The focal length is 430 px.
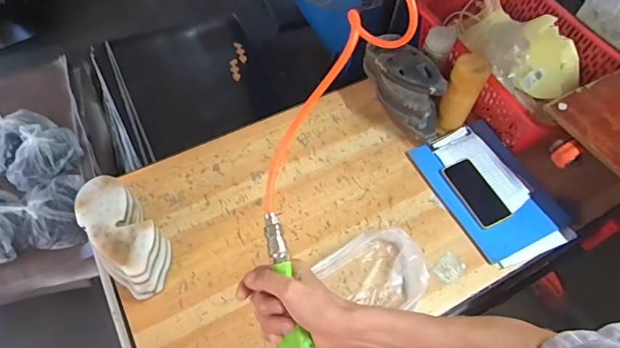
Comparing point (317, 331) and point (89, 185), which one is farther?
point (89, 185)

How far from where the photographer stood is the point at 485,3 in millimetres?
1259

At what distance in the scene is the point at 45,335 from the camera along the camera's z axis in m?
1.44

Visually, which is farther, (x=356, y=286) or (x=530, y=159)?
(x=530, y=159)

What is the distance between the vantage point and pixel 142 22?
7.488ft

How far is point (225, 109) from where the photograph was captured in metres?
1.72

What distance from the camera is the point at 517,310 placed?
5.725ft

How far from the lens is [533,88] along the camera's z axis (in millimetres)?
1146

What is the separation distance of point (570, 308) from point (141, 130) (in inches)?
66.81

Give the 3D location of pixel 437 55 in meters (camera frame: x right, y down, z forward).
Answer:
(0.302, -0.281, 1.039)

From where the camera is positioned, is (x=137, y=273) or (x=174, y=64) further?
(x=174, y=64)

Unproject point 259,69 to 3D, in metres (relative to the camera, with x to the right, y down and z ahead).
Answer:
(-0.219, -0.446, 1.847)

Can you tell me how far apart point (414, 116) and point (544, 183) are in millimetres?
350

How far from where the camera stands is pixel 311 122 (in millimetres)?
1118

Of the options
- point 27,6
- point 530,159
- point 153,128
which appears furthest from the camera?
point 27,6

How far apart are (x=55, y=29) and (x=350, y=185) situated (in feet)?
6.52

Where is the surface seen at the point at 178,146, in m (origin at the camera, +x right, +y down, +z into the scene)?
(-0.493, -0.105, 1.618)

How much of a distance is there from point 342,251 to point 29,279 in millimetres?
1112

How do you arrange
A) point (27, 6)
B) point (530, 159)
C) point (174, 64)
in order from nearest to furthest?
point (530, 159) → point (174, 64) → point (27, 6)

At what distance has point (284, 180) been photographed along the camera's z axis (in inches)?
39.96

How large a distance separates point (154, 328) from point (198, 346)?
93mm

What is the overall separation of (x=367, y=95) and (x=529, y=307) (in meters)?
1.17

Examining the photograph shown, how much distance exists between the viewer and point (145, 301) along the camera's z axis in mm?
845
